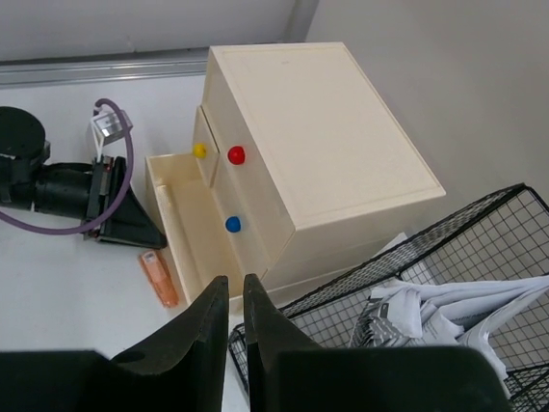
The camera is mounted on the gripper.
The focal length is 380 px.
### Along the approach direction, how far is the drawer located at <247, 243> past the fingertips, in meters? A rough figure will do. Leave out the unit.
0.18

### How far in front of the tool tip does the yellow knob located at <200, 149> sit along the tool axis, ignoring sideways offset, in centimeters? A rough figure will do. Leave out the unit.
30

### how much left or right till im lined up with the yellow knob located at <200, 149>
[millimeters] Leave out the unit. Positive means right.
-55

